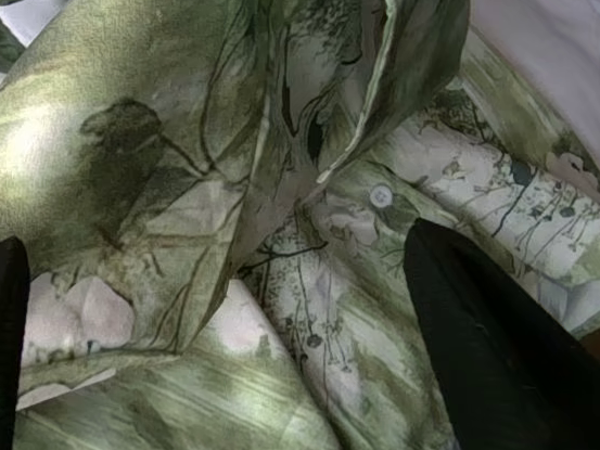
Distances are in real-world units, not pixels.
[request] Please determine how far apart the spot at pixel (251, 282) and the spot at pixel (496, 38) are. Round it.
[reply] 24cm.
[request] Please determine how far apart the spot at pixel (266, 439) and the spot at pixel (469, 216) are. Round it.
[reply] 18cm.
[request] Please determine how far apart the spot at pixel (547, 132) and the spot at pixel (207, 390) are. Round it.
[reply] 28cm.
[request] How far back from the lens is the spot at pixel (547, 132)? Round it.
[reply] 48cm.
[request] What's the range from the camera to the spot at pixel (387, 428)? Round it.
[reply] 37cm.
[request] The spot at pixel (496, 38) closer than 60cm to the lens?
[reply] Yes.
